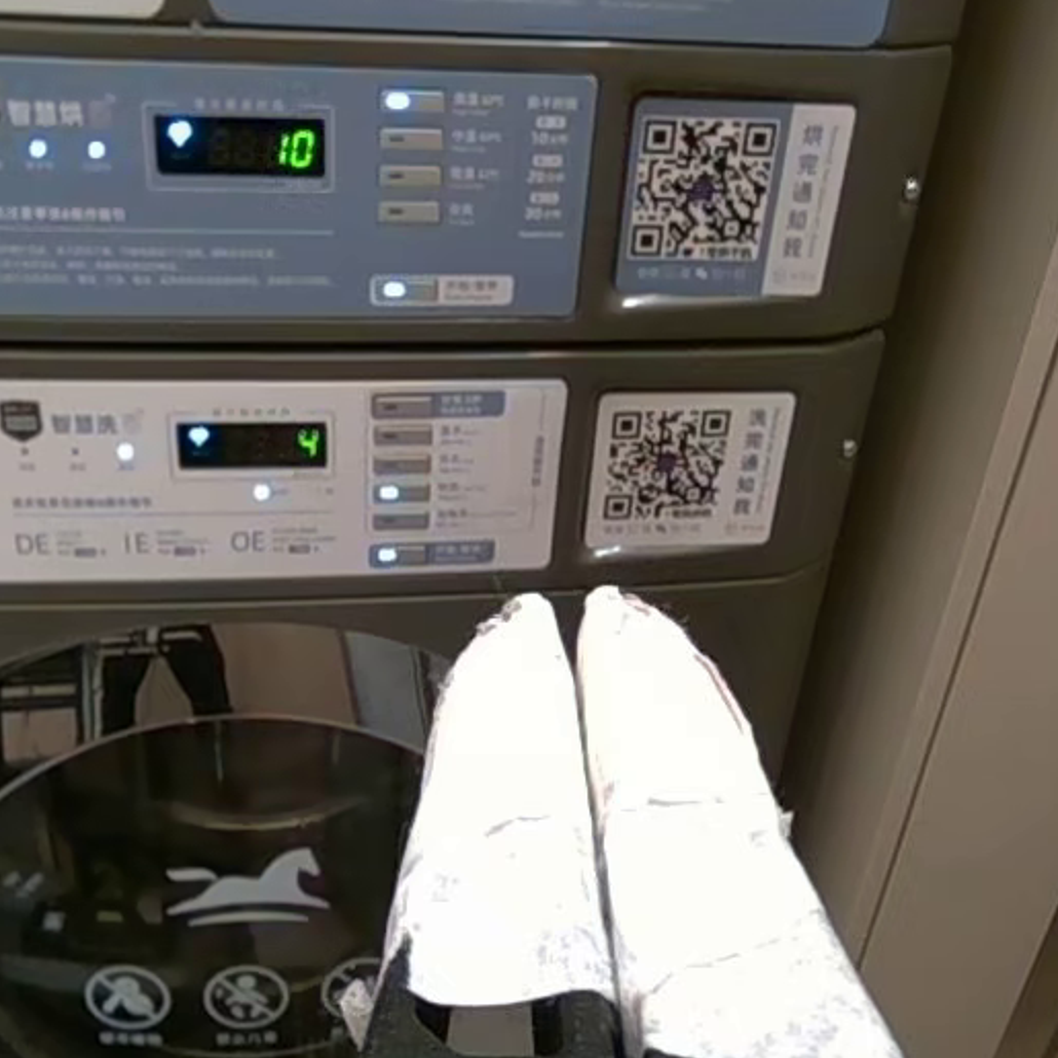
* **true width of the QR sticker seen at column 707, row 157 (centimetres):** 6
